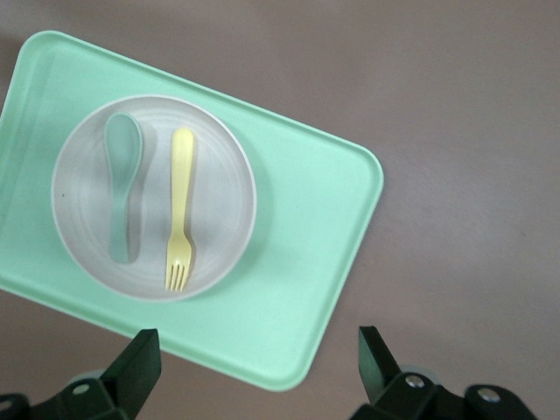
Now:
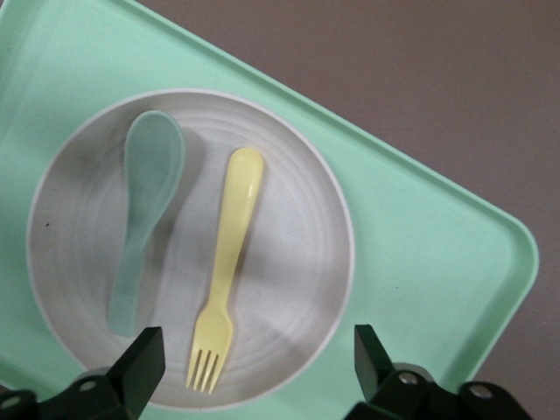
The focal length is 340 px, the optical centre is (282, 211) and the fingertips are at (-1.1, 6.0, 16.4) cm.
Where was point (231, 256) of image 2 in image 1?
[181, 200]
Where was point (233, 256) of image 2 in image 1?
[183, 200]
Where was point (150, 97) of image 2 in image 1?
[115, 104]
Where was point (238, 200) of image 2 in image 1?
[181, 163]
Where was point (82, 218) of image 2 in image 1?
[84, 188]
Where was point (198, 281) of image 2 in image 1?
[164, 220]
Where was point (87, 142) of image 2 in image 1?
[80, 139]
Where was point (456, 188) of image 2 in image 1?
[323, 134]
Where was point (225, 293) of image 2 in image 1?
[182, 226]
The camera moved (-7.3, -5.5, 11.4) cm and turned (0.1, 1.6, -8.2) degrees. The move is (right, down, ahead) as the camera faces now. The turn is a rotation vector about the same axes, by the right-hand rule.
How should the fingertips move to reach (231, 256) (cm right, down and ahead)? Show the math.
In image 1: (181, 200)
Lens distortion: small
Corrected for the turn = (181, 200) rotated by (-0.1, -1.6, 8.2) degrees = (173, 185)
Shift in y = 185 − 256 = -71 px
Pixels from centre = 185 − 211 = -26 px
Depth = (focal length × move down − pixels from centre × move ahead) ÷ shift = (340 × (-5.5) − (-26) × 11.4) ÷ (-71) = (-1870 − (-296.4)) ÷ (-71) = -1573.6 ÷ (-71) = 22.2 cm
Right of the camera = (x − centre x) × depth ÷ focal length = (231 − 282) × 22.2 ÷ 340 = -3.3 cm
Down from the camera = (y − centre y) × depth ÷ focal length = (256 − 211) × 22.2 ÷ 340 = 2.9 cm
Offset = (right, down, depth) − fingertips = (-3.3, 2.9, 22.2) − (-1.1, 6.0, 16.4) = (-2.2, -3.1, 5.8) cm
Would the fingertips close on that exact spot? no
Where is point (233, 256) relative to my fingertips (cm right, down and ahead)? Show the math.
In image 1: (183, 200)
Lens distortion: small
Corrected for the turn = (183, 200) rotated by (-0.1, -1.6, 8.2) degrees = (175, 186)
Shift in y = 186 − 256 = -70 px
Pixels from centre = 186 − 211 = -25 px
Depth = (focal length × move down − pixels from centre × move ahead) ÷ shift = (340 × (-5.5) − (-25) × 11.4) ÷ (-70) = (-1870 − (-285)) ÷ (-70) = -1585 ÷ (-70) = 22.6 cm
Right of the camera = (x − centre x) × depth ÷ focal length = (233 − 282) × 22.6 ÷ 340 = -3.3 cm
Down from the camera = (y − centre y) × depth ÷ focal length = (256 − 211) × 22.6 ÷ 340 = 3.0 cm
Offset = (right, down, depth) − fingertips = (-3.3, 3.0, 22.6) − (-1.1, 6.0, 16.4) = (-2.2, -3.0, 6.2) cm
Would the fingertips close on that exact spot? no
